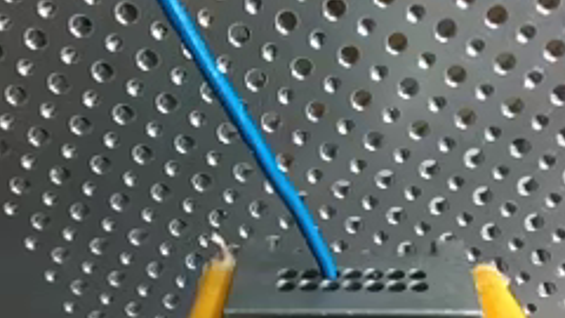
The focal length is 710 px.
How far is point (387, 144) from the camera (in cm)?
30.8
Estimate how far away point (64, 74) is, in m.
0.296
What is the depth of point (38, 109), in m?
0.305
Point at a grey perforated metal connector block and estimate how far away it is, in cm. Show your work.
Location: (394, 312)
Endpoints: (229, 301), (476, 301)
Size in the image = 476 - 229 = 247 px
True size ≈ 3.9 cm
Depth = focal length × true size / size in the image = 710 × 3.9 / 247 = 11.2 cm
